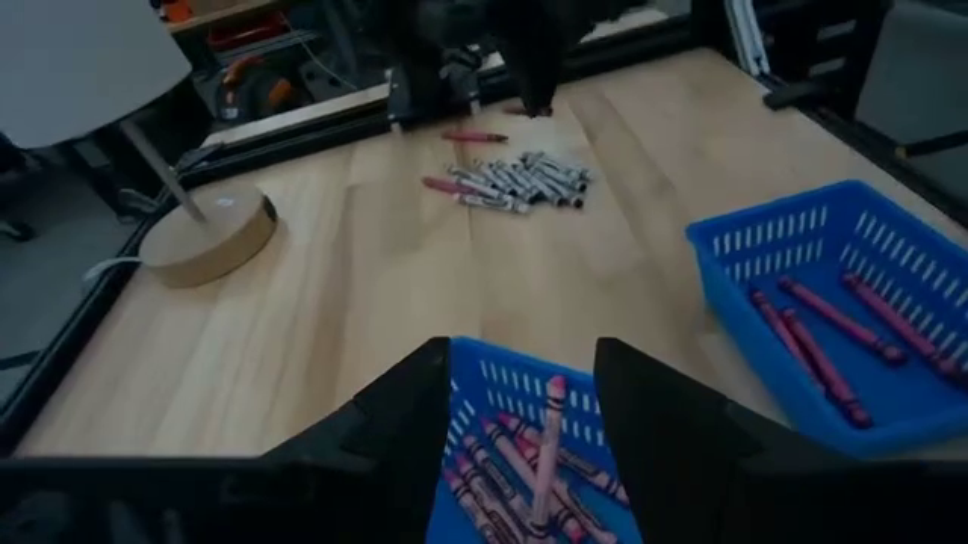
1. Pulling the maroon crayon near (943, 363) toward the side edge of the photo it's farthest from: left or right? Return JSON.
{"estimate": "left"}
2. If this photo were printed on thin paper, held up to a light and viewed from the back, on which side would the maroon crayon be: right or left? Return JSON.
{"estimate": "left"}
